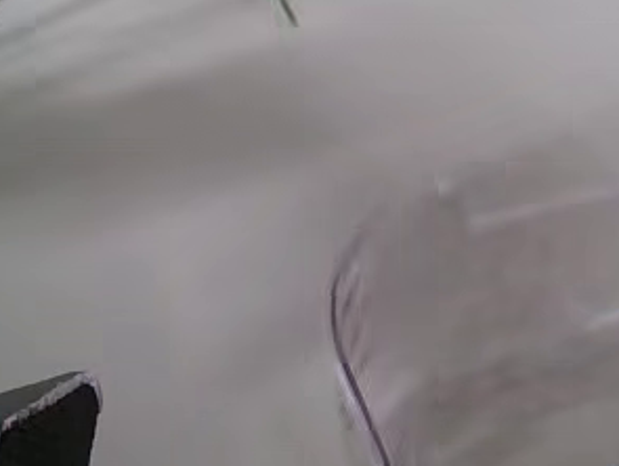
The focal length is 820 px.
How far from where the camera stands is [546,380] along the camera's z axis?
257mm

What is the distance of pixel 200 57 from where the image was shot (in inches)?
14.68

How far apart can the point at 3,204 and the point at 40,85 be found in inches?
2.70

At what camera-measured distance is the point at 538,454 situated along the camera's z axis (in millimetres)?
240

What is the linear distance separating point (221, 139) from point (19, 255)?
0.091 m

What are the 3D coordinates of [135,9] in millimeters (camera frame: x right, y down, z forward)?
(-81, -103, 395)

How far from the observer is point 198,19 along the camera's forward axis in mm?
389

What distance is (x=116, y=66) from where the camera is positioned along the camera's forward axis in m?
0.372

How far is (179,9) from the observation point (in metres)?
0.394

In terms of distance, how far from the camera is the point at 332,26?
0.383 meters

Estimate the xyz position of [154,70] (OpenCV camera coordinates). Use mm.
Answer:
(-68, -70, 369)

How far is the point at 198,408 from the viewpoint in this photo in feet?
0.847

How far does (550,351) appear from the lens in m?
0.264

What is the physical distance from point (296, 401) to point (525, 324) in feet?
0.265

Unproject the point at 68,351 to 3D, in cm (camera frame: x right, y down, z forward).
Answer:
(-8.2, 4.0, 27.6)
